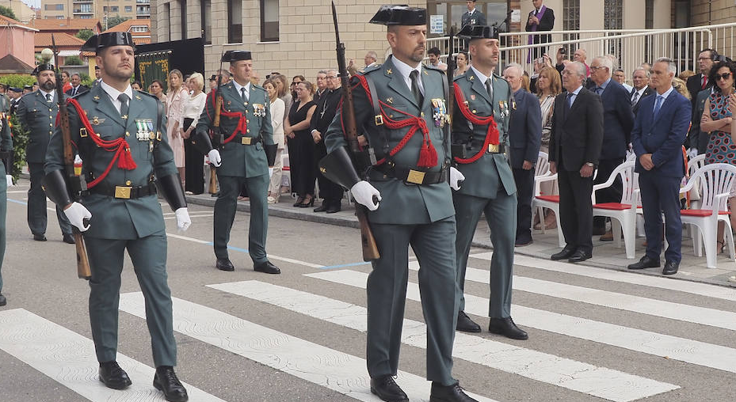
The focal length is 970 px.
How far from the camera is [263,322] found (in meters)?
7.44

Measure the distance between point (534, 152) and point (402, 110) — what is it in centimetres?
457

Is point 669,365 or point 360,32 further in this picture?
point 360,32

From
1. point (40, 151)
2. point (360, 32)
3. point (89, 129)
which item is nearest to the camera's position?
point (89, 129)

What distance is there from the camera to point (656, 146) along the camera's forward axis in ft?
31.2

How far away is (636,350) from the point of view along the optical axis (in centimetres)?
655

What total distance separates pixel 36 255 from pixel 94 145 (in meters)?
5.76

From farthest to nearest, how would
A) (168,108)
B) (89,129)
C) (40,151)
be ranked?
(168,108) → (40,151) → (89,129)

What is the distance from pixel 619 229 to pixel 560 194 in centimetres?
159

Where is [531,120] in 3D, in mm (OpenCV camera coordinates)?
(1701, -835, 10084)

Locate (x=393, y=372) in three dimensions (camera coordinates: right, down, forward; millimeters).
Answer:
(142, 962, 5487)

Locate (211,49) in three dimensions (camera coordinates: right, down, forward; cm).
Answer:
(-517, -500, 3190)

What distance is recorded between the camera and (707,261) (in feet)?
32.2

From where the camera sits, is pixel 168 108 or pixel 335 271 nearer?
pixel 335 271

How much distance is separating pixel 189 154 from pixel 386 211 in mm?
13166

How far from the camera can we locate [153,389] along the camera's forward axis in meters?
5.71

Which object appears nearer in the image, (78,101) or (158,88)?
(78,101)

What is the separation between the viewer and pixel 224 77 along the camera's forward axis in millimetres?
15275

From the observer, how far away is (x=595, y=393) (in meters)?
5.56

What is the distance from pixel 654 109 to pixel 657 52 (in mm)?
9046

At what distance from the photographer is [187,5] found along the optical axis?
107ft

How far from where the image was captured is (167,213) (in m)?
16.1

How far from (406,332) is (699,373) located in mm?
2090
